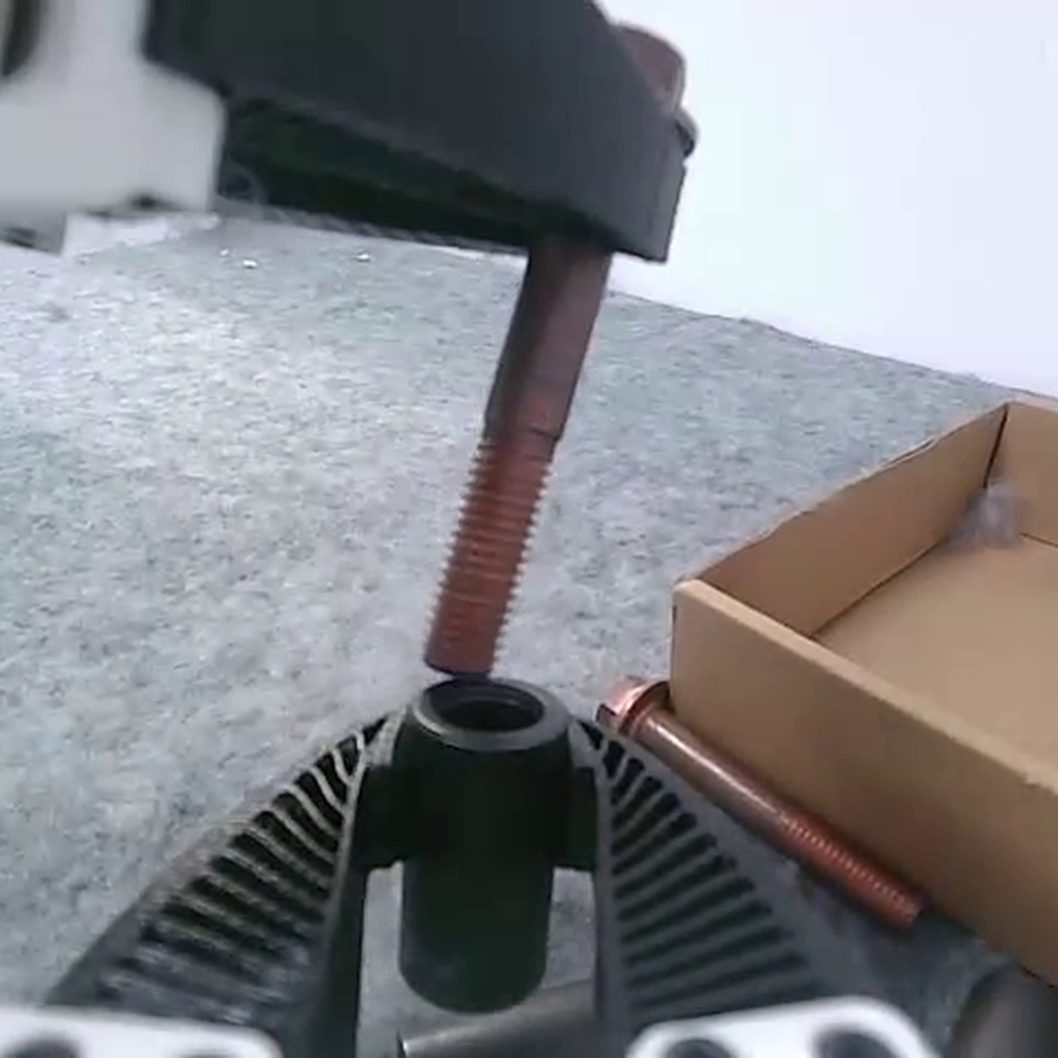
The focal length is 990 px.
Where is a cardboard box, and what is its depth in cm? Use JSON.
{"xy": [986, 651], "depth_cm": 25.5}
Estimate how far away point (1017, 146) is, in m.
0.406
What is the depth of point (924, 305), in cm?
45.3
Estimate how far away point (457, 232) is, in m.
0.115
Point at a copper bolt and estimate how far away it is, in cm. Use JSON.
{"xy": [633, 710], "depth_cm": 21.5}
